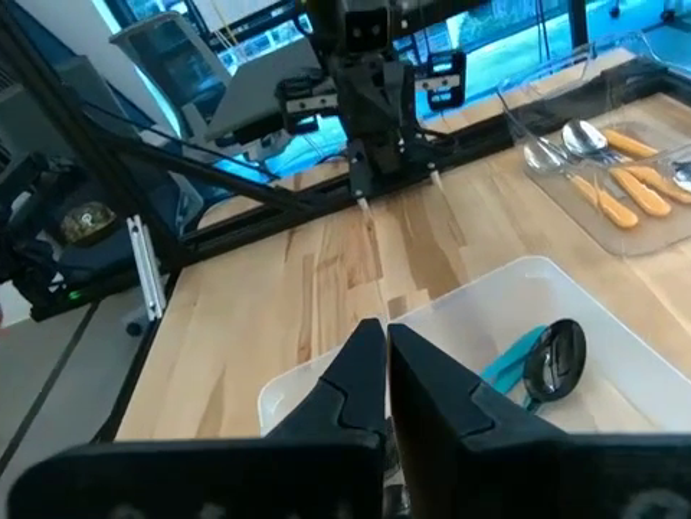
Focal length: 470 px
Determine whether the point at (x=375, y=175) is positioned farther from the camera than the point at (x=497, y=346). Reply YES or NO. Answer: YES.
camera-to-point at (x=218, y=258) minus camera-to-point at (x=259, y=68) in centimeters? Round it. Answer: -65 cm.
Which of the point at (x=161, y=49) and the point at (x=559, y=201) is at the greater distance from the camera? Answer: The point at (x=161, y=49).
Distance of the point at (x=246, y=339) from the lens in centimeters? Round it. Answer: 54 cm.
